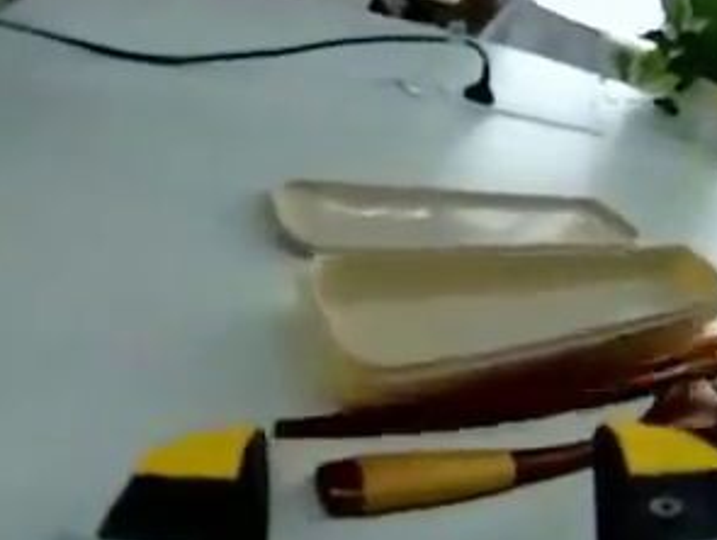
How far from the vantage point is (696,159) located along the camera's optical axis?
689 millimetres

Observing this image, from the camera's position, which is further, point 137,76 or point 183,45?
point 183,45

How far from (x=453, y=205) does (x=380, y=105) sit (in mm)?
172

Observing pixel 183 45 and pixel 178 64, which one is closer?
pixel 178 64

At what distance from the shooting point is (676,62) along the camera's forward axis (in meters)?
0.80

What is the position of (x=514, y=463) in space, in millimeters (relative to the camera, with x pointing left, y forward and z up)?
(-43, 137, -58)

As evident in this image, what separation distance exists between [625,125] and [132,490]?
825mm

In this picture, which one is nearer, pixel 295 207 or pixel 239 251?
pixel 239 251

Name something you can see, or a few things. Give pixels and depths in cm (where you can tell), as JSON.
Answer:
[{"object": "black cable", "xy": [251, 49]}, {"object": "wooden spoon", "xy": [448, 477], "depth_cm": 12.9}]

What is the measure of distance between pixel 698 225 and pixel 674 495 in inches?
16.52

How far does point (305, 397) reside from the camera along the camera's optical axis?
0.15 m

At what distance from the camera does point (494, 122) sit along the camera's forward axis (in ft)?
1.56

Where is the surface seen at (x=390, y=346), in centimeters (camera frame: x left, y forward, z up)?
(-1.0, 17.3, -2.6)

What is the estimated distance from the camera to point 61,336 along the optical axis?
0.14 meters

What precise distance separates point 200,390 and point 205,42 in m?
0.41

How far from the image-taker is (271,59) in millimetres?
458

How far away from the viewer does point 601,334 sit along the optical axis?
180 mm

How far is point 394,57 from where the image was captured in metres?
0.62
